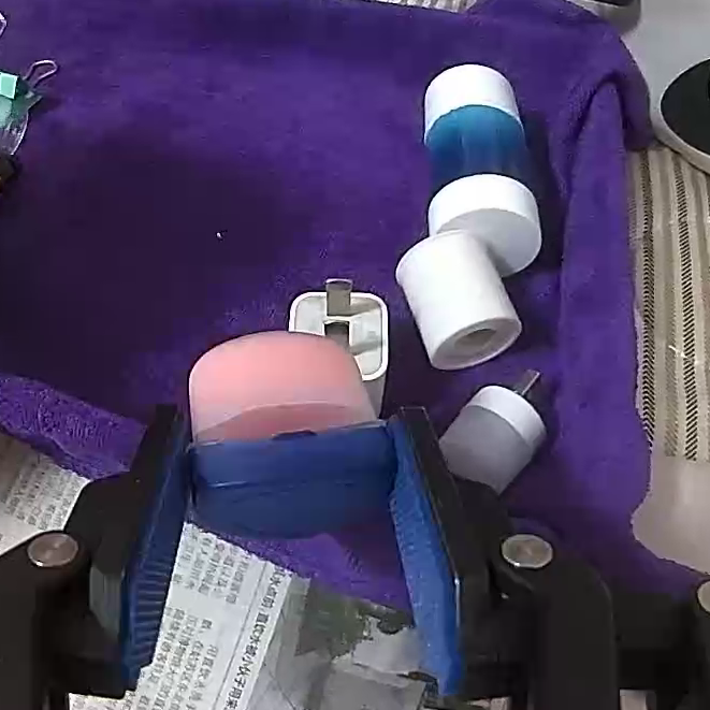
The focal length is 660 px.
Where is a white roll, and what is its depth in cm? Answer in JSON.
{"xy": [451, 286], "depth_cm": 18.0}
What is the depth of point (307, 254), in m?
0.226
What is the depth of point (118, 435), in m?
0.153
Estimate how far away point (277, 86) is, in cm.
28.5
